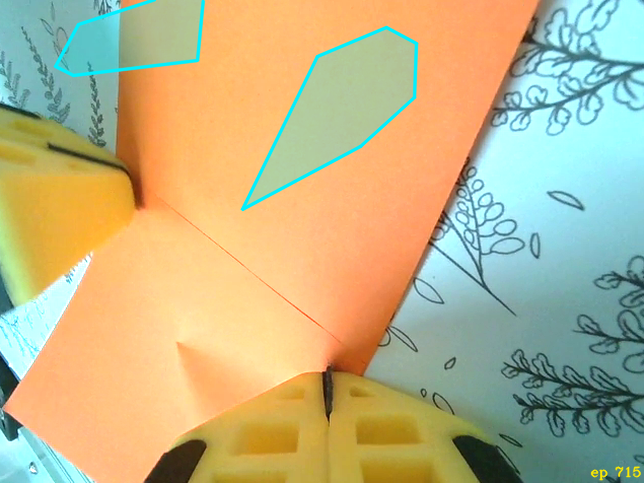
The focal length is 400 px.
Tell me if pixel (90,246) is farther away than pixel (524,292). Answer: yes
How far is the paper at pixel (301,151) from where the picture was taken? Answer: The paper at pixel (301,151) is at a depth of 80 millimetres.
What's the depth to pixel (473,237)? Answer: Pixel (473,237) has a depth from the camera of 65 millimetres.
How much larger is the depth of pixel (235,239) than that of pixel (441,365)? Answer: The front-to-back separation from pixel (441,365) back to pixel (235,239) is 24 millimetres.
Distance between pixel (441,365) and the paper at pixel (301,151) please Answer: The estimated distance from the paper at pixel (301,151) to pixel (441,365) is 50 millimetres.
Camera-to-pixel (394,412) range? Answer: The estimated depth of pixel (394,412) from the camera is 71 millimetres.
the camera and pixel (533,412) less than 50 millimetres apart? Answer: no
